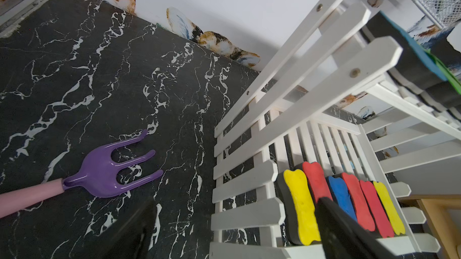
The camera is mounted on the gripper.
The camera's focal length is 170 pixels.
Input: Is the gripper going to be short of the purple hand rake at (115,169) even after moving 5 centimetres in the direction it points? Yes or no?
Output: Yes.
Input: From the wrist camera, does the purple hand rake at (115,169) show up left or right of the gripper?
Output: left
